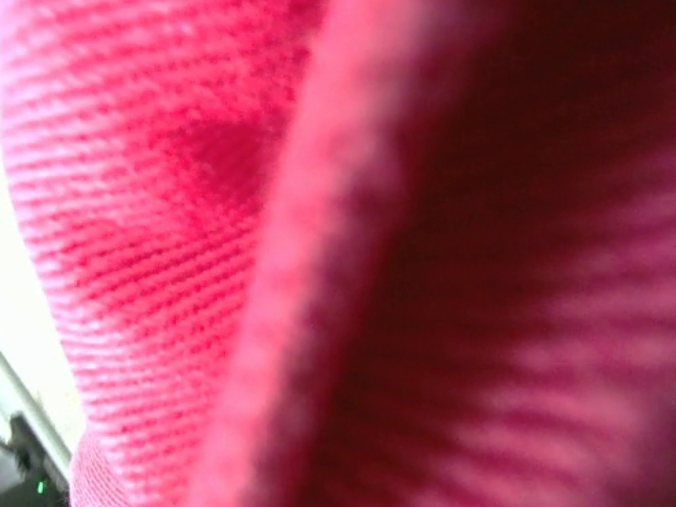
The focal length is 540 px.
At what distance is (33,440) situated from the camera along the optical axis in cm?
54.9

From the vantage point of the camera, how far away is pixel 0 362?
584mm

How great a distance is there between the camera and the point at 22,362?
531 mm

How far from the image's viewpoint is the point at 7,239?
1.544 feet

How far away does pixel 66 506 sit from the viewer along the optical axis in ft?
1.71

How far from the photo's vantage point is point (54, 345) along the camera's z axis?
1.484 feet

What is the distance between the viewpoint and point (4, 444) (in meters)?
0.59

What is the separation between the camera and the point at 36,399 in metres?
0.53
